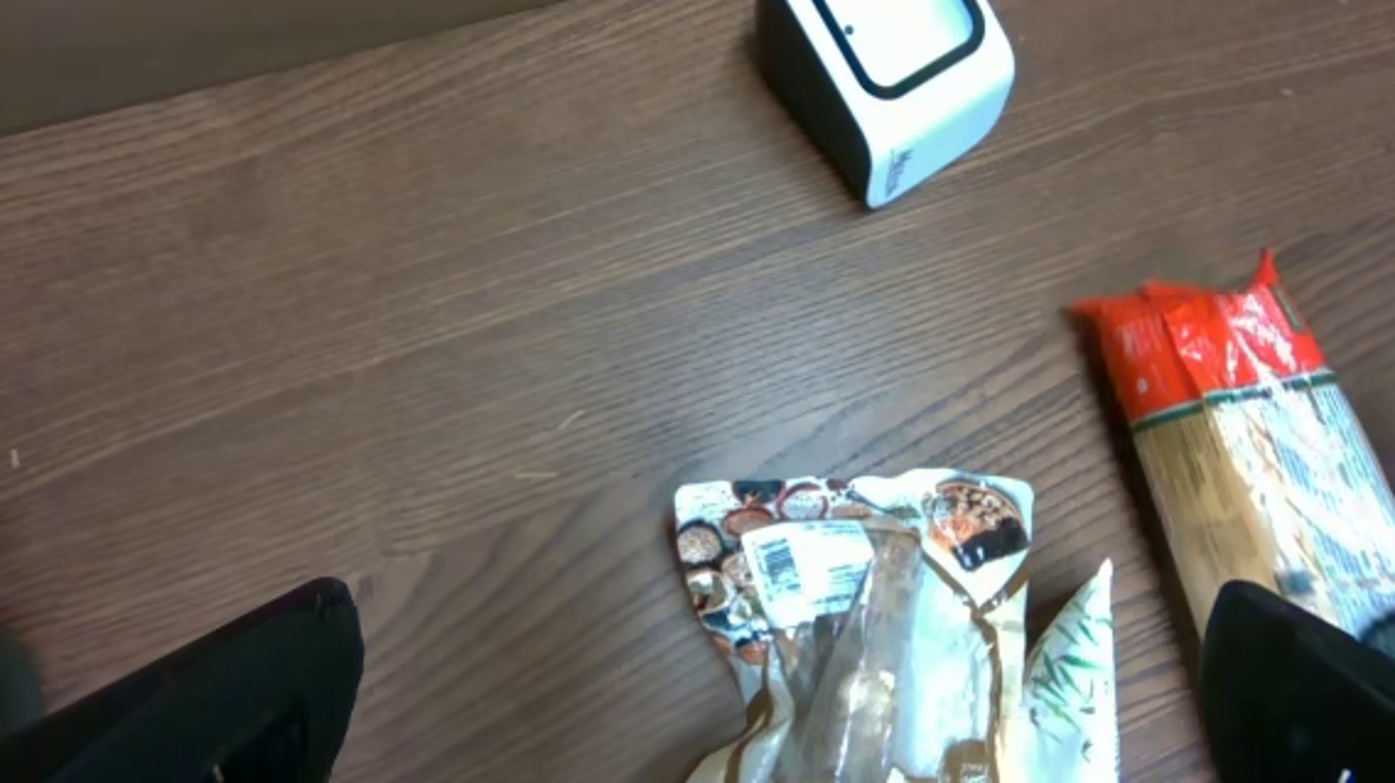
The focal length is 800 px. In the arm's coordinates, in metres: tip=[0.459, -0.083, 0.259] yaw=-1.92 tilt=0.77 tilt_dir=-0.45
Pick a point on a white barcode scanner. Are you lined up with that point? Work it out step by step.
White barcode scanner: at (890, 67)
Where the gripper would land if lowered vertically: (706, 607)
Offset right in the picture ~ 0.073 m
Offset up in the picture ~ 0.228 m
Picture right, in the arm's axes = (cos(yaw), sin(yaw)) = (cos(-1.92), sin(-1.92)) = (-0.342, -0.940)
Picture up, in the arm's axes = (-sin(yaw), cos(yaw)) = (0.940, -0.342)
Move = offset right * picture right + offset up * picture up = 0.073 * (-0.342, -0.940) + 0.228 * (0.940, -0.342) = (0.189, -0.147) m
New position = tip + move = (0.459, -0.083) + (0.189, -0.147) = (0.648, -0.230) m
Distance to move = sqrt(0.189**2 + (-0.147)**2) = 0.239 m
Lined up (within 0.02 m)? 0.239 >= 0.02, so no
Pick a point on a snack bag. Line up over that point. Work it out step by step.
Snack bag: at (1283, 521)
Where the gripper would land if lowered vertically: (706, 607)
Offset right in the picture ~ 0.239 m
Offset up in the picture ~ 0.035 m
Picture right, in the arm's axes = (cos(yaw), sin(yaw)) = (cos(-1.92), sin(-1.92)) = (-0.342, -0.940)
Picture up, in the arm's axes = (-sin(yaw), cos(yaw)) = (0.940, -0.342)
Move = offset right * picture right + offset up * picture up = 0.239 * (-0.342, -0.940) + 0.035 * (0.940, -0.342) = (-0.049, -0.237) m
New position = tip + move = (0.459, -0.083) + (-0.049, -0.237) = (0.410, -0.320) m
Distance to move = sqrt((-0.049)**2 + (-0.237)**2) = 0.242 m
Already lined up (within 0.02 m)? 0.242 >= 0.02, so no
